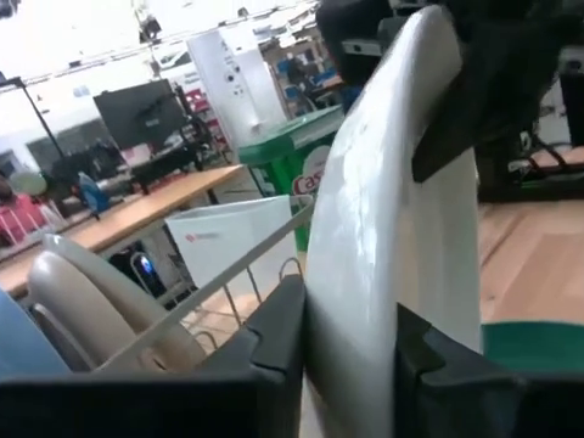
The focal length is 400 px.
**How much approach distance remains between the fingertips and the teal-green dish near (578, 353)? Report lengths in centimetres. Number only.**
11.2

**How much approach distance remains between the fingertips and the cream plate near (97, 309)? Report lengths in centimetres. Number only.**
16.1

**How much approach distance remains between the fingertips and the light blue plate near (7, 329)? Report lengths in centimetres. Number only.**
13.7

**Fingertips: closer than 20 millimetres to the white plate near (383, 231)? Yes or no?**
No.

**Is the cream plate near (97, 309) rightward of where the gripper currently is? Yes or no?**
No.

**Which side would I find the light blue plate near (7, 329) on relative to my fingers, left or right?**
left

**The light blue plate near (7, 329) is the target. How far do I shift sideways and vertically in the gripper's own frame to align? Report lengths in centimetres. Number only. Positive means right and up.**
[-21.0, -11.0]

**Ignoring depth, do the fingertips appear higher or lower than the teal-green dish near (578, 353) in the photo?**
Higher.

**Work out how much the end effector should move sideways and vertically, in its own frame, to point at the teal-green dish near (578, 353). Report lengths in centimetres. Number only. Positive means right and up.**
[17.6, -11.0]

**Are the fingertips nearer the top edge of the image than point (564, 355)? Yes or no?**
Yes.

